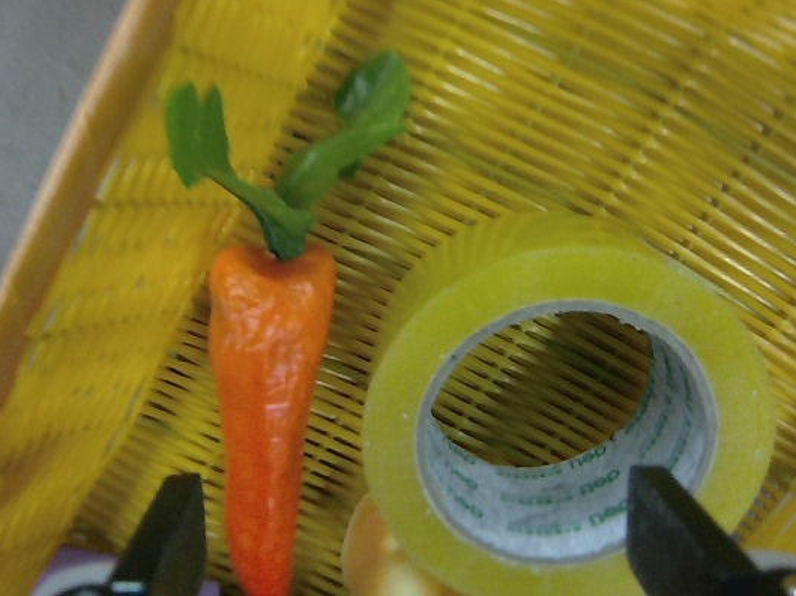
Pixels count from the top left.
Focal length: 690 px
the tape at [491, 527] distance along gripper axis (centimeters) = 4
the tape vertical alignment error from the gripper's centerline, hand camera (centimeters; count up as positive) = -3
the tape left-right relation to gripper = right
